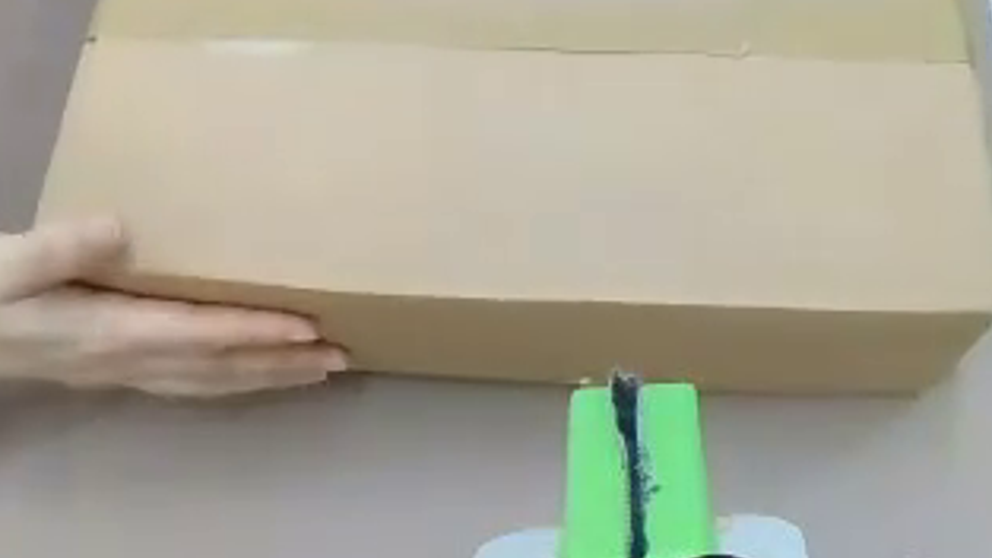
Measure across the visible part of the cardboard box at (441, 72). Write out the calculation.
Actual size ≈ 36.1 cm
Edge pixels: (83, 58), (986, 94)
Size in pixels = √((986 - 83)² + (94 - 58)²) = 904 px
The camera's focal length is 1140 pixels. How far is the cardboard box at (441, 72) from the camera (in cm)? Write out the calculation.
Distance from the camera = focal length · actual size / size in pixels = 1140 · 36.1 / 904 = 45.5 cm
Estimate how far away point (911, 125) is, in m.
0.414
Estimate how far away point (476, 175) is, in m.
0.413
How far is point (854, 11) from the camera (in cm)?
43.6
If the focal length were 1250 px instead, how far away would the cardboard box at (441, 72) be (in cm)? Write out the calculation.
Distance from the camera = focal length · actual size / size in pixels = 1250 · 36.1 / 904 = 49.9 cm
